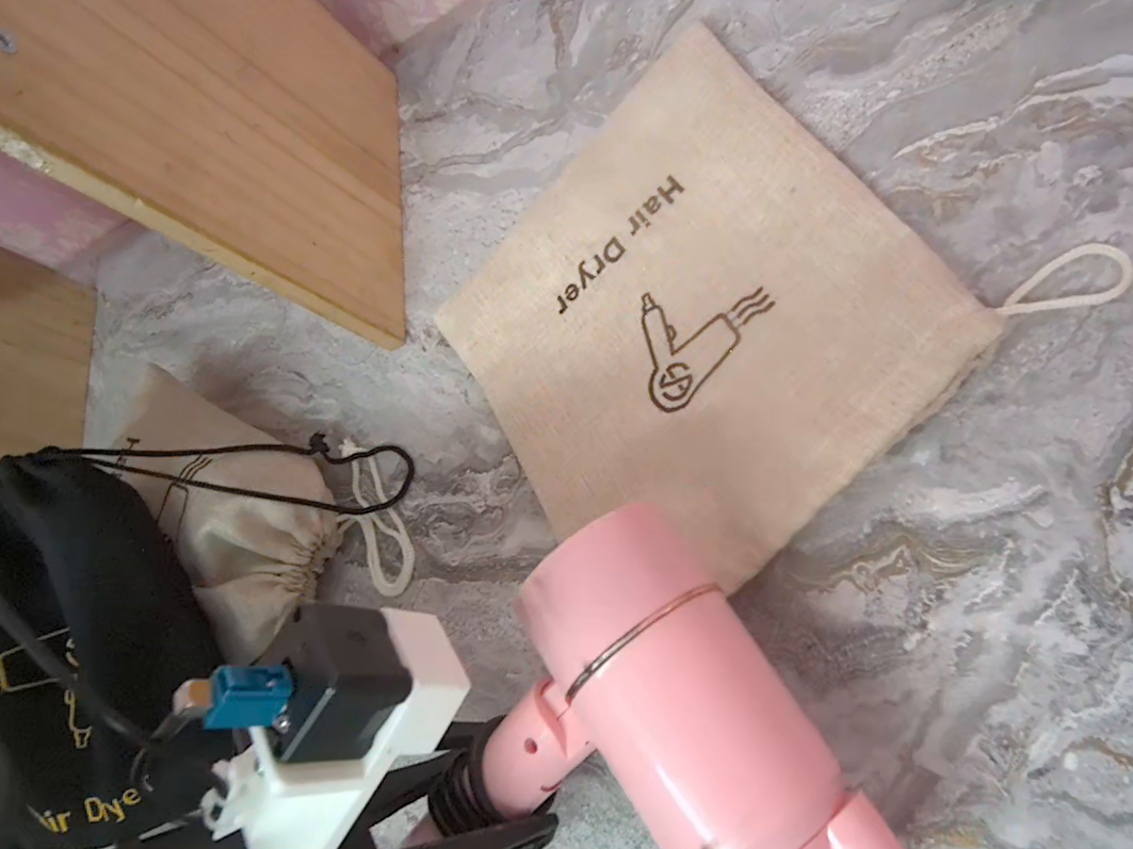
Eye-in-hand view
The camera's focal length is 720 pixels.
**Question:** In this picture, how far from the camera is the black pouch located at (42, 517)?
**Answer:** Close to 36.2cm.

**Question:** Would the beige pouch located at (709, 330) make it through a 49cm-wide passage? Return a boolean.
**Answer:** True

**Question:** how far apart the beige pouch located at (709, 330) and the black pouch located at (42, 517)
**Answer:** The distance is about 34.7cm.

